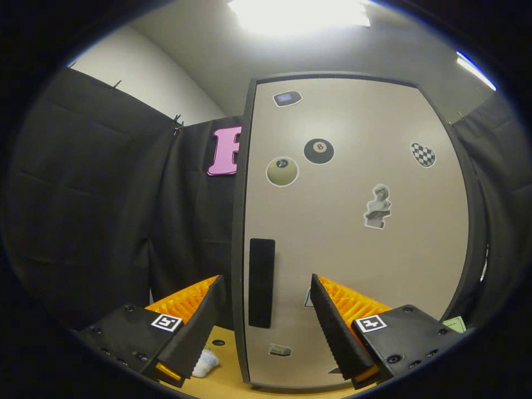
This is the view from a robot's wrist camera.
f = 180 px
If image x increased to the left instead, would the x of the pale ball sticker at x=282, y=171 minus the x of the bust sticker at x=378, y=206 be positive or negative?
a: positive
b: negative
a: positive
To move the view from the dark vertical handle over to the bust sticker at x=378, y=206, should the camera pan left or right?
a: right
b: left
a: right
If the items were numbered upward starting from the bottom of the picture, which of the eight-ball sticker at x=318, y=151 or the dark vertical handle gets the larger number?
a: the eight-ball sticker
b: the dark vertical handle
a: the eight-ball sticker
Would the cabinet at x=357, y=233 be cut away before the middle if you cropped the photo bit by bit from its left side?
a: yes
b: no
b: no
